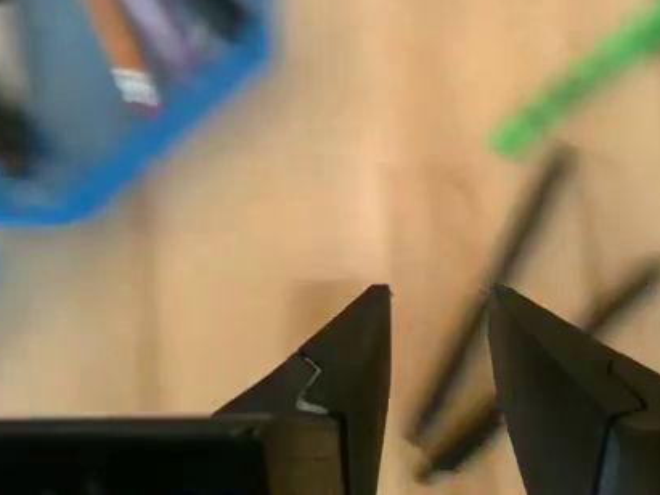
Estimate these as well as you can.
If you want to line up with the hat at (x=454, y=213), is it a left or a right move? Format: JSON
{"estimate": null}
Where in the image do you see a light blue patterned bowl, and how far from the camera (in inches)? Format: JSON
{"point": null, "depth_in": null}
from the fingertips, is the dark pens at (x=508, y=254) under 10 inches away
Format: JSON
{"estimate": true}
